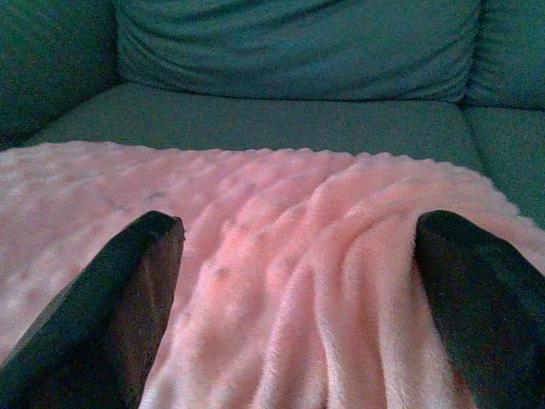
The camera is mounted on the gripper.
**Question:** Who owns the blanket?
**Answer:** I can't tell from the photo who owns the blanket.

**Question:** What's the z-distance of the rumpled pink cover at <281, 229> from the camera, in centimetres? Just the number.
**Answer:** 13.1

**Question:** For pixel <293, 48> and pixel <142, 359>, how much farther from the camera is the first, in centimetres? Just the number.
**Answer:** 33.2

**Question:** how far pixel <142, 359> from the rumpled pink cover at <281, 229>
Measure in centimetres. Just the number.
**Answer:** 7.0

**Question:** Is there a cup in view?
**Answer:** No, there isn't

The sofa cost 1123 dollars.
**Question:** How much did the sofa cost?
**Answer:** The sofa cost 1123 dollars.

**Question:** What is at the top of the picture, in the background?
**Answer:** A dark green couch

